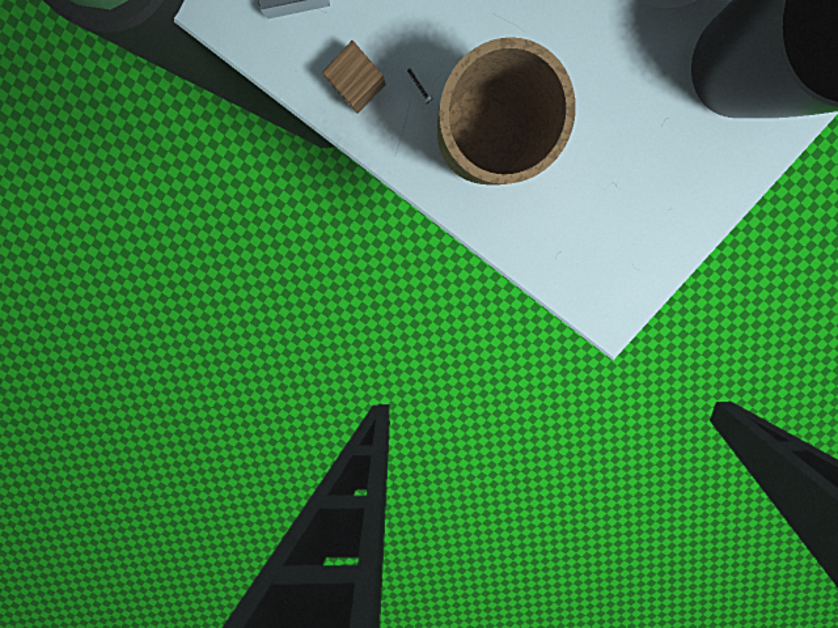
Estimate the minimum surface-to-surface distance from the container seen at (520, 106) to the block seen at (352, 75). 3.8 cm
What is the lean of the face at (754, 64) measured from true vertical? 3 degrees
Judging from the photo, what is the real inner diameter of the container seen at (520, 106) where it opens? 5.7 cm
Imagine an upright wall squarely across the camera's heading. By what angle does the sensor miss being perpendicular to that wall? 14 degrees
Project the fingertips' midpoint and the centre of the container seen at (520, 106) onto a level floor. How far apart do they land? 9.6 cm
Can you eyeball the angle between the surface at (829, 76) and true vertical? 8 degrees
